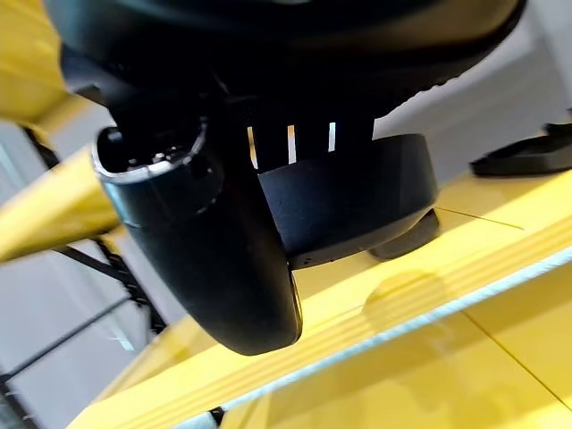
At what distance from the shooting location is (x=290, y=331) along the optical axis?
0.08 m

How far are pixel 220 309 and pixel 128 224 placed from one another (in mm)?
29

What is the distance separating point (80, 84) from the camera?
0.156 feet

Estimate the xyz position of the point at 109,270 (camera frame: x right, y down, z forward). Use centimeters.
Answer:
(-55.5, 14.9, 85.0)

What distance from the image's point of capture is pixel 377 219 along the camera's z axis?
0.08 metres

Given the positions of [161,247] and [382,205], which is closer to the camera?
[161,247]

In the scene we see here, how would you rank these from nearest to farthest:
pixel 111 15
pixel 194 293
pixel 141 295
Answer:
pixel 111 15 < pixel 194 293 < pixel 141 295

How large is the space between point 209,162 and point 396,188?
0.06 metres

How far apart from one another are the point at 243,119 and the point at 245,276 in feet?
0.12

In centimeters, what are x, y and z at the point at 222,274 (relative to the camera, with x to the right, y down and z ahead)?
(-1.4, 1.2, 6.1)

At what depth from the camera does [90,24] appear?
0.128 ft

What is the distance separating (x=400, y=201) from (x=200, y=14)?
67 millimetres

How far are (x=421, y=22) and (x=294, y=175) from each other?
46mm

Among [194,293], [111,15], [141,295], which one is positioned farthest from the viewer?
[141,295]

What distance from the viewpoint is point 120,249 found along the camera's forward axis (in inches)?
36.14

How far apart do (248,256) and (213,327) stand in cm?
2.6

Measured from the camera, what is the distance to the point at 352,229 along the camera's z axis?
0.08 meters

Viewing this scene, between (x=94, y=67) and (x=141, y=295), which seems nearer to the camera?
(x=94, y=67)

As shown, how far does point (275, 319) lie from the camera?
0.07 meters

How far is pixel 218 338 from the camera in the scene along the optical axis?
3.05 inches

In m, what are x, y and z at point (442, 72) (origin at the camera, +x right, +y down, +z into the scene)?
(0.032, -0.030, 0.054)

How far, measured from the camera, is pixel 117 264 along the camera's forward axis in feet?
2.91

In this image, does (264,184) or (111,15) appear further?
(264,184)
